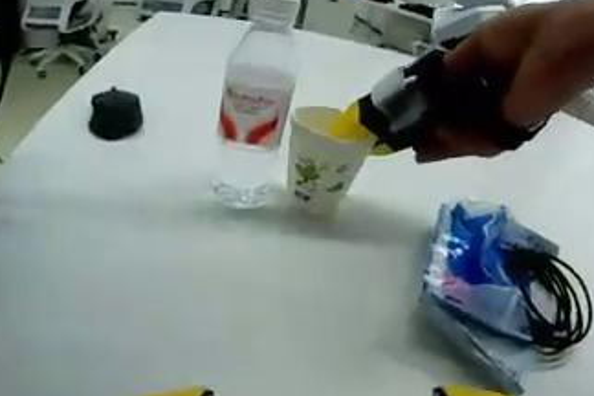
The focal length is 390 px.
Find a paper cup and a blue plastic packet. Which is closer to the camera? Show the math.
Paper cup: at (323, 160), depth ~ 30.6 cm
Blue plastic packet: at (475, 307), depth ~ 26.8 cm
Compare the depths: 26.8 < 30.6
Answer: blue plastic packet
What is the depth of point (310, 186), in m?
0.32
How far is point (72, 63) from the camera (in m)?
2.35
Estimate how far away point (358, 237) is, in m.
0.34
